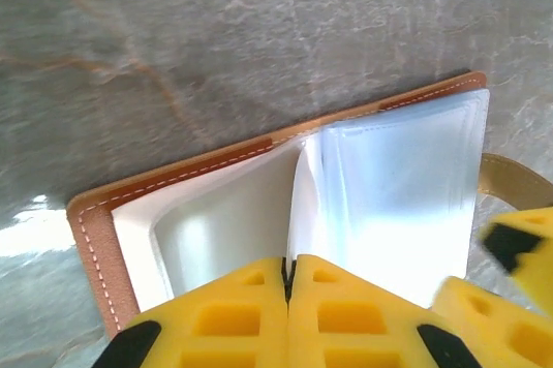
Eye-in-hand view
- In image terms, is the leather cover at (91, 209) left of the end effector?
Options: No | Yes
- Yes
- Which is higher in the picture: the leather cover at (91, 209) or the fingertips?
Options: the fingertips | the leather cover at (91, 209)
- the leather cover at (91, 209)
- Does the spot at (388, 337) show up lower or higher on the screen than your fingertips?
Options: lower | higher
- lower
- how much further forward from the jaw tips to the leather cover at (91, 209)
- 0.6 inches
